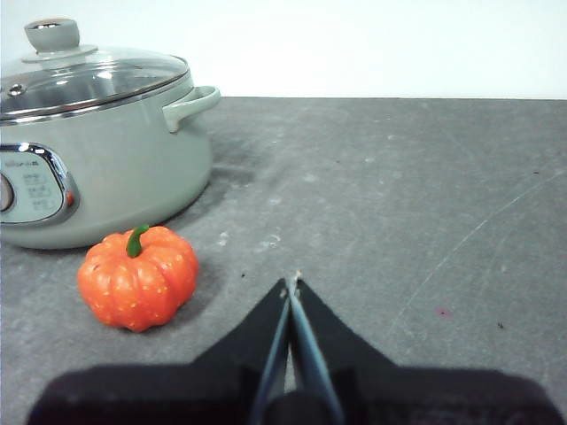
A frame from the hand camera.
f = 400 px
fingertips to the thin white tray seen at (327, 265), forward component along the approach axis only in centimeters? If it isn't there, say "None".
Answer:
None
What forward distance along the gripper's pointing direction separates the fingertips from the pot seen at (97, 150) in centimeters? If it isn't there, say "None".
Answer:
21.2
